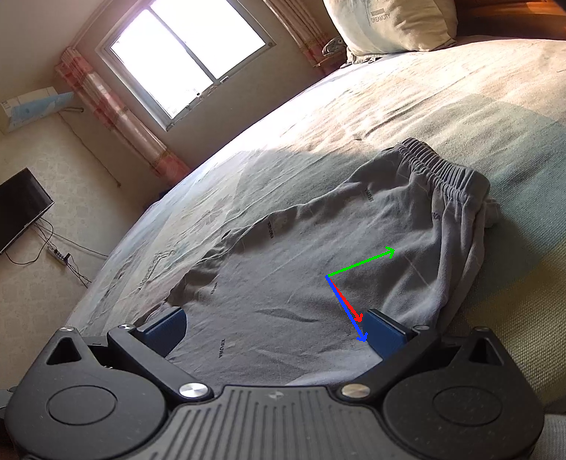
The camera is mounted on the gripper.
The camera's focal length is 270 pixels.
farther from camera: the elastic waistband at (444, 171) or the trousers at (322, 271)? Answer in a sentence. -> Depth comparison of the elastic waistband at (444, 171) and the trousers at (322, 271): the farther is the trousers.
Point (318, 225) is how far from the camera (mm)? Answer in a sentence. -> Point (318, 225) sits 254 millimeters from the camera.
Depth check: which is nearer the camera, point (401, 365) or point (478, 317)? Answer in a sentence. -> Comparing how far point (401, 365) and point (478, 317) are from the camera, the nearer is point (401, 365).
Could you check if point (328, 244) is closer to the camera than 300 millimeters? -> yep
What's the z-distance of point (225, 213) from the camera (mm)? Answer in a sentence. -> The camera is separated from point (225, 213) by 492 millimeters.
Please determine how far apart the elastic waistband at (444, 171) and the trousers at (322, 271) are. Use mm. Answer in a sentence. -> The segment joining the elastic waistband at (444, 171) and the trousers at (322, 271) has a length of 115 millimeters.
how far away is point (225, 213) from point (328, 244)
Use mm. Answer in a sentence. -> The Euclidean distance from point (328, 244) to point (225, 213) measures 307 millimeters.
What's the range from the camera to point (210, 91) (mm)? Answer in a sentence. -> The estimated depth of point (210, 91) from the camera is 2401 millimeters.
